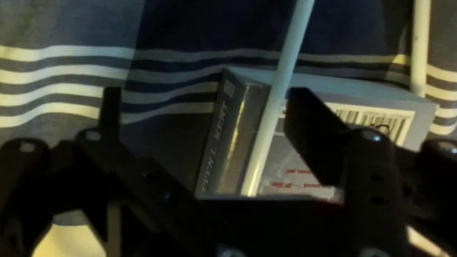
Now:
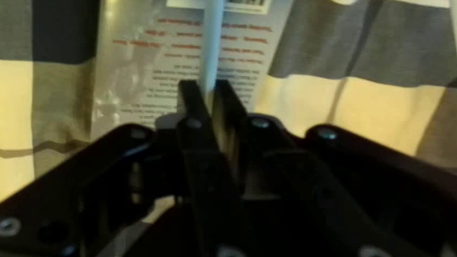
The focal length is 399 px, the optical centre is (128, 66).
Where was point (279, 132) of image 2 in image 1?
on the gripper
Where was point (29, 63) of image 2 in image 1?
hidden
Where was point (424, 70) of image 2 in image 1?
out of view
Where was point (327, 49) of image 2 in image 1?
hidden
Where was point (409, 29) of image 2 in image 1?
out of view
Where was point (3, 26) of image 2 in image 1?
hidden
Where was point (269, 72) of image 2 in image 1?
hidden
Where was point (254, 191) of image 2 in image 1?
on the gripper
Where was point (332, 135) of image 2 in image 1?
on the gripper
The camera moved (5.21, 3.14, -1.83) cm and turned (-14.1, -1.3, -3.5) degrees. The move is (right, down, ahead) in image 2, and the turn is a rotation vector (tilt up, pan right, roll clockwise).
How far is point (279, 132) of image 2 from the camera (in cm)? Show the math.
Same point in image 1: it moves with the camera, so can't triangulate
Estimated depth ~ 12.3 cm
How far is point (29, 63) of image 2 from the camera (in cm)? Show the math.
Same point in image 1: hidden, so can't triangulate
Estimated depth ~ 25.3 cm
